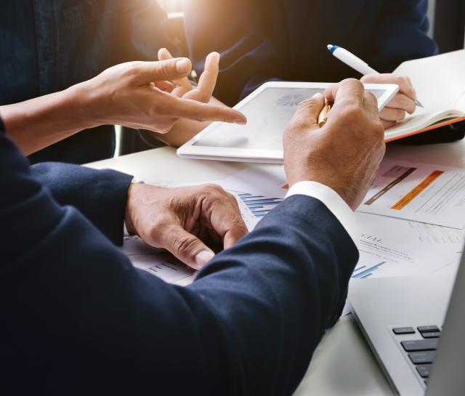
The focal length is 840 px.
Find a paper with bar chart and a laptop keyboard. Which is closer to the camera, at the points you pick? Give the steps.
Paper with bar chart: at (397, 249), depth ≈ 80.4 cm
Laptop keyboard: at (420, 346), depth ≈ 64.6 cm
Comparison: 64.6 < 80.4
Answer: laptop keyboard
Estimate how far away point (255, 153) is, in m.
0.97
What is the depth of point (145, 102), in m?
0.95
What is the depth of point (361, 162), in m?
0.72
